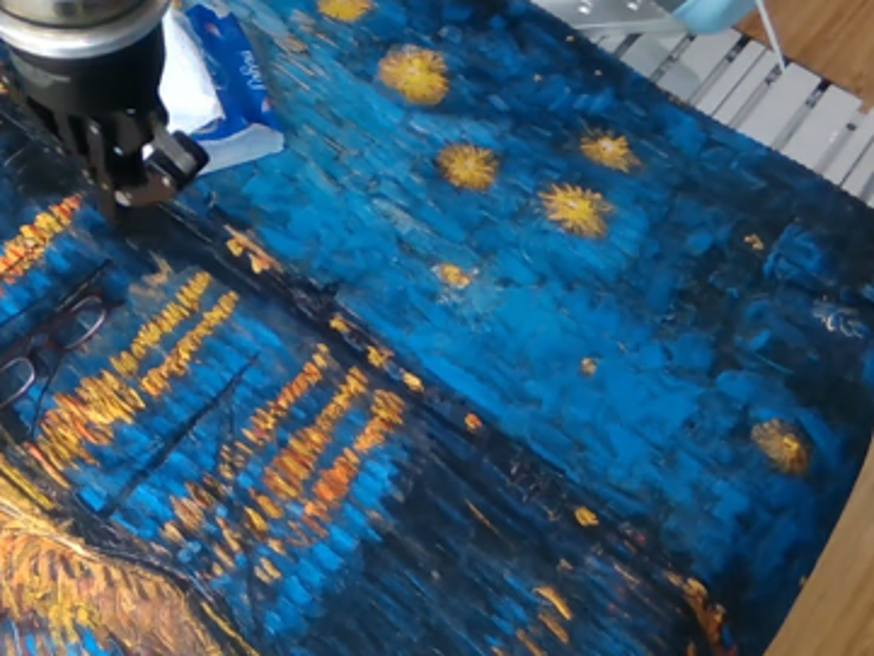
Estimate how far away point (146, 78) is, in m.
0.53
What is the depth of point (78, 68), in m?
0.50
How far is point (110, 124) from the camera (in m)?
0.56
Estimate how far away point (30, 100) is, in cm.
59.5
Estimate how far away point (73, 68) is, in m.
0.50
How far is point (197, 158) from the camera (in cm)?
56.3
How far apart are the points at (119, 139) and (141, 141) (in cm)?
1.6
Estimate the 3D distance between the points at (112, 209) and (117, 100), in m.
0.12
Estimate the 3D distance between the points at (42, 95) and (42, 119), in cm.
8.3
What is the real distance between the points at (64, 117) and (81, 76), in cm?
6.6
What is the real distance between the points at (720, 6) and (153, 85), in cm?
52.1
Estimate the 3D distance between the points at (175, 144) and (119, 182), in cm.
6.1
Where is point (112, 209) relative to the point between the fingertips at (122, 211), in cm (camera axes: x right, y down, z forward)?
-0.1, 0.0, -2.1
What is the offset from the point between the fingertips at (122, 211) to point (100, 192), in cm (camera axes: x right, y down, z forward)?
-0.7, -0.9, -2.7
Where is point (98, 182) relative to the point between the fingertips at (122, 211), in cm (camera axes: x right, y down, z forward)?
-0.7, -1.4, -3.4
